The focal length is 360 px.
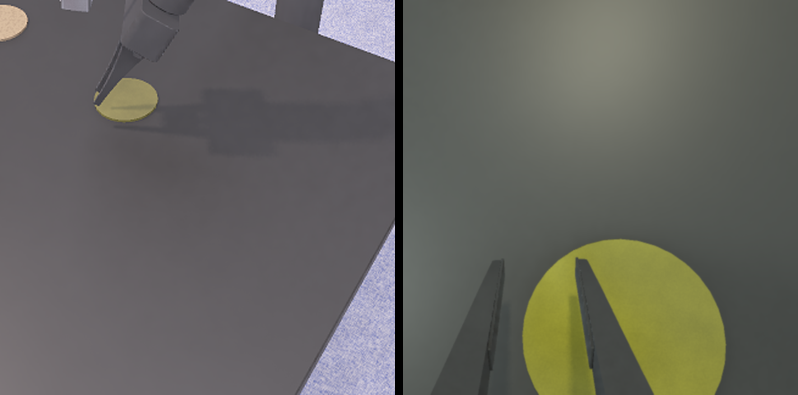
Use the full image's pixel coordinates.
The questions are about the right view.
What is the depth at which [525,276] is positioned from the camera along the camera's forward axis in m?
0.170

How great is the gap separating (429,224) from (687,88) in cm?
14.6

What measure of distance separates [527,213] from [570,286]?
0.134ft

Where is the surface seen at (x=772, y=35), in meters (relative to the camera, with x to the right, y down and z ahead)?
(0.083, -0.080, 0.191)

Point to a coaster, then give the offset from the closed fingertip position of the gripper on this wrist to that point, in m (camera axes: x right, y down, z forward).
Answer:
(646,312), offset (0.044, 0.026, 0.032)

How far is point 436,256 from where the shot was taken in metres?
0.167

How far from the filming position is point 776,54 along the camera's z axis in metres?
0.190

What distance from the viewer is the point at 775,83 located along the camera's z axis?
0.189 meters

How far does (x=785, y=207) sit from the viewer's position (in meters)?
0.183

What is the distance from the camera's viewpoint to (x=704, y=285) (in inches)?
6.77

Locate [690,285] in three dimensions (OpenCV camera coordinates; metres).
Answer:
(0.040, 0.040, 0.172)

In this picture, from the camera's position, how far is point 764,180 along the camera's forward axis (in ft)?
0.602

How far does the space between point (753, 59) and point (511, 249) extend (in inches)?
5.95

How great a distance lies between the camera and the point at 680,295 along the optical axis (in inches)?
6.72
